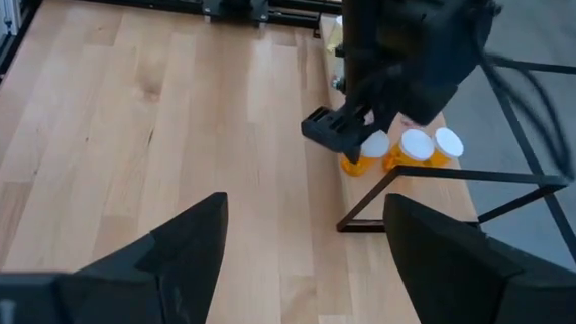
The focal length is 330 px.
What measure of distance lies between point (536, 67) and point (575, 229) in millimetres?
1195

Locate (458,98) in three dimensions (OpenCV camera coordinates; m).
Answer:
(0.998, -0.374, 1.934)

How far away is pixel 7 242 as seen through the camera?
15.05 inches

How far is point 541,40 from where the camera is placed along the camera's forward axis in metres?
2.452

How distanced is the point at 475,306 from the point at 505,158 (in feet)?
6.730

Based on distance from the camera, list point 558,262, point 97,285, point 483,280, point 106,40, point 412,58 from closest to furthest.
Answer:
point 97,285 → point 483,280 → point 412,58 → point 106,40 → point 558,262

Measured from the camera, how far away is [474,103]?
1.944 metres

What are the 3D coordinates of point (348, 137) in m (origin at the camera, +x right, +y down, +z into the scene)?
(0.059, -0.024, 0.324)

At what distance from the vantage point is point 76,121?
47.5 cm

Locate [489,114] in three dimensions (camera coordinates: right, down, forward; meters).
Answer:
(1.173, -0.277, 1.925)

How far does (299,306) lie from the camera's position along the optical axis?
0.419 meters

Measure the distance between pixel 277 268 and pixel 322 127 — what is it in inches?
8.32

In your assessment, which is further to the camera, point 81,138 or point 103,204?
point 81,138

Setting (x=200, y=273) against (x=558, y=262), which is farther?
(x=558, y=262)

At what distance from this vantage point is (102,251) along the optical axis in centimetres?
40.0

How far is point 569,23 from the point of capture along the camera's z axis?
2645 millimetres

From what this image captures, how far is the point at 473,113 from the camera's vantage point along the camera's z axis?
190.0 centimetres

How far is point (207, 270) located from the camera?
3.29 inches

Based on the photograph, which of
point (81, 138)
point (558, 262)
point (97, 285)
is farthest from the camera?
point (558, 262)

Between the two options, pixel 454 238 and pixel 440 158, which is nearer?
pixel 454 238

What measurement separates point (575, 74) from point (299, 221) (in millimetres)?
2782

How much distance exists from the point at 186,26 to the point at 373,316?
0.581m

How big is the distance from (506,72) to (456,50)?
2393 mm
